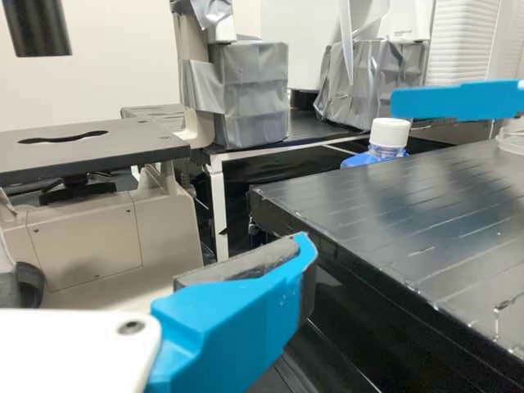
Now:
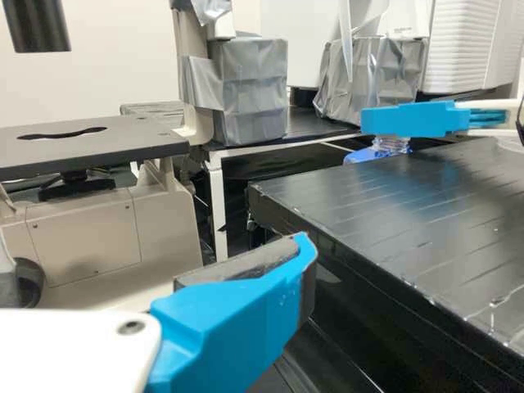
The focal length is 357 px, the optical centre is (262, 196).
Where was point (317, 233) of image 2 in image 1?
[319, 237]
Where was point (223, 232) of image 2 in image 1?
[224, 236]
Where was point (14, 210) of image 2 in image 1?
[15, 214]
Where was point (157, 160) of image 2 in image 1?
[158, 164]
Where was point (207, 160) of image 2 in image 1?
[208, 164]
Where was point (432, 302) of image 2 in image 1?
[436, 308]
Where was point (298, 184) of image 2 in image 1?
[299, 188]
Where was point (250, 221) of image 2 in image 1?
[251, 225]
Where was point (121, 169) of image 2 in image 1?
[122, 172]
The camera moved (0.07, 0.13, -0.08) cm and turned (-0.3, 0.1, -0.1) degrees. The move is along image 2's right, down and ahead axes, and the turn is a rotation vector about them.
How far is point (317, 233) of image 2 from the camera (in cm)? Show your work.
Same point in image 1: (319, 237)
Lens distortion: small
Corrected for the turn = (319, 237) rotated by (0.3, -0.1, 0.1) degrees = (318, 235)
Shift in y = 235 - 233 = 2 px, too small to triangulate
Depth ~ 21.5 cm
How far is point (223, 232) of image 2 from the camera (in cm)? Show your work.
Same point in image 1: (224, 236)
Lens distortion: small
Corrected for the turn = (224, 236) rotated by (0.3, -0.1, 0.1) degrees = (223, 234)
Shift in y = 234 - 232 = 2 px, too small to triangulate
Depth ~ 44.2 cm
